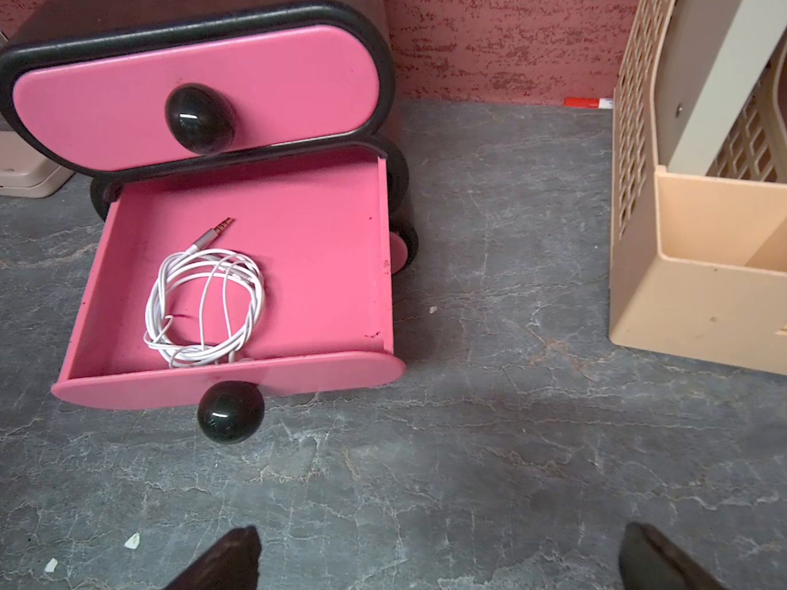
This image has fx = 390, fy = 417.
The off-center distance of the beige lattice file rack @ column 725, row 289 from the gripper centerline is 6.2 in to the right.
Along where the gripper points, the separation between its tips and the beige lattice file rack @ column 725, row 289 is 5.4 in.
